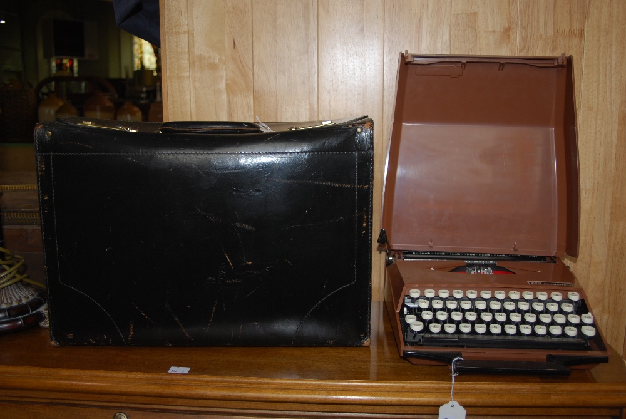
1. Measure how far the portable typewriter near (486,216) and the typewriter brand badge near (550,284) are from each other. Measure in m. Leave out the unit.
0.160
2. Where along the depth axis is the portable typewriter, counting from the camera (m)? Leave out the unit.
0.965
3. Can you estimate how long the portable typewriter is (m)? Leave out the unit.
0.465
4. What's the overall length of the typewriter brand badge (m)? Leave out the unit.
0.062
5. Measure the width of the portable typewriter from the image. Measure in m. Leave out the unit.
0.289
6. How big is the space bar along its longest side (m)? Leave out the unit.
0.201
